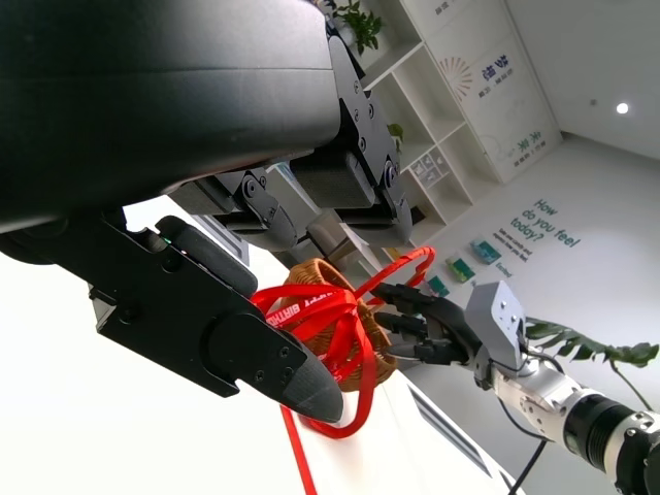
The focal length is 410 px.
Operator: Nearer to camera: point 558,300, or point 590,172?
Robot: Point 558,300
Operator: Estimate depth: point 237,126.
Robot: 0.07 m
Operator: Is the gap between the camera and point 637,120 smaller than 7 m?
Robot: Yep
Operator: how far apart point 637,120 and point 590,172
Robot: 0.56 m
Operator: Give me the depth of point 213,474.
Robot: 0.28 m
